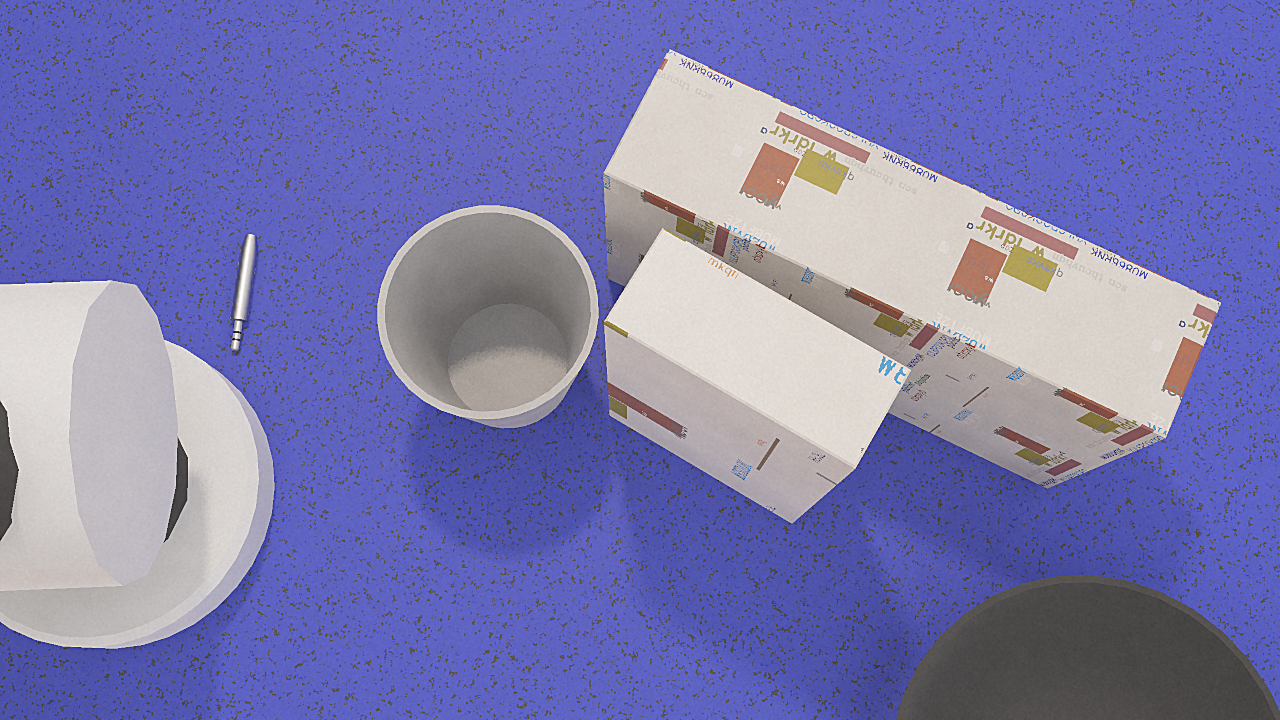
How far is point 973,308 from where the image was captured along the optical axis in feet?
1.622

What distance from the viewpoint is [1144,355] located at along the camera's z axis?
0.491m

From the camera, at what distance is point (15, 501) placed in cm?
42.0

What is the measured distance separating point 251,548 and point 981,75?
407 millimetres

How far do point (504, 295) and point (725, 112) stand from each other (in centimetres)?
16.2

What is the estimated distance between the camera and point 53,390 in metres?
0.420

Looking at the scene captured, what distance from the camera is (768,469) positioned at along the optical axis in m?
0.531

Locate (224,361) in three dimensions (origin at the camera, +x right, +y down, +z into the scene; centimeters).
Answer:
(-19.1, 0.1, 63.2)

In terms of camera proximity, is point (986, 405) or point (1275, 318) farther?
point (1275, 318)

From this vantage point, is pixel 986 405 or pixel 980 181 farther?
pixel 980 181

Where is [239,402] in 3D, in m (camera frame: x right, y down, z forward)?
(-0.174, 0.018, 0.596)

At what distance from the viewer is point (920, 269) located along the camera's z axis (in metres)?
0.497

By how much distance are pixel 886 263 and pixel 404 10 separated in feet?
0.987

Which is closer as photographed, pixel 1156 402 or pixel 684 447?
pixel 1156 402

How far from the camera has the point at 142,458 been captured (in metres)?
0.480

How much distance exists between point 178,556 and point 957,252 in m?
0.342

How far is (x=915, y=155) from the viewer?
0.657 meters

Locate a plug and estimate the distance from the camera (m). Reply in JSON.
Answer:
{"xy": [243, 286], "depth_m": 0.631}

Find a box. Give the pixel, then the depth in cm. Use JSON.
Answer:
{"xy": [742, 378], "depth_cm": 45.3}
